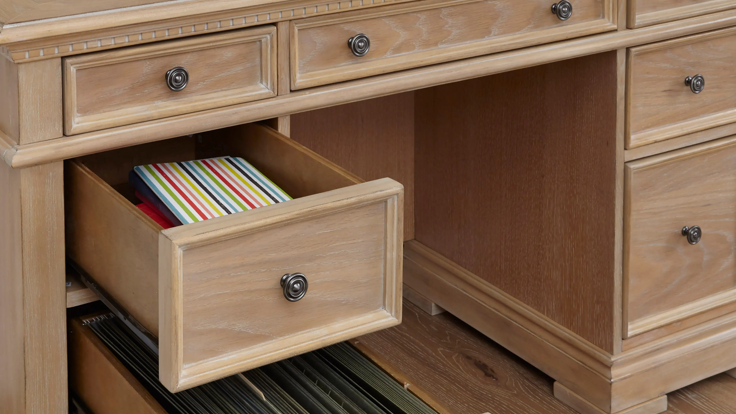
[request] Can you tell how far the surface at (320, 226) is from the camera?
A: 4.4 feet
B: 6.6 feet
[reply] B
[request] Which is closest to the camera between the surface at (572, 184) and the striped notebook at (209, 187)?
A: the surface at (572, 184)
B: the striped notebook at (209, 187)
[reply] B
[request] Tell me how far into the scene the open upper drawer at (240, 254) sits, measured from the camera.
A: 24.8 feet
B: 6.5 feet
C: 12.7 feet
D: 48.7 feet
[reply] B
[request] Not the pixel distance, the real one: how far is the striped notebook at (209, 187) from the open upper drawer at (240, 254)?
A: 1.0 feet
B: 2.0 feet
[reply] A
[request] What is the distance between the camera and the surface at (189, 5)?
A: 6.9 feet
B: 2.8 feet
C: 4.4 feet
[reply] A
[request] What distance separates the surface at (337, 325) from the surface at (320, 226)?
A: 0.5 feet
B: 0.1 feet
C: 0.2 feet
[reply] A
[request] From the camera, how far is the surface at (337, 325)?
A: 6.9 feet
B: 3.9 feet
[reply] A
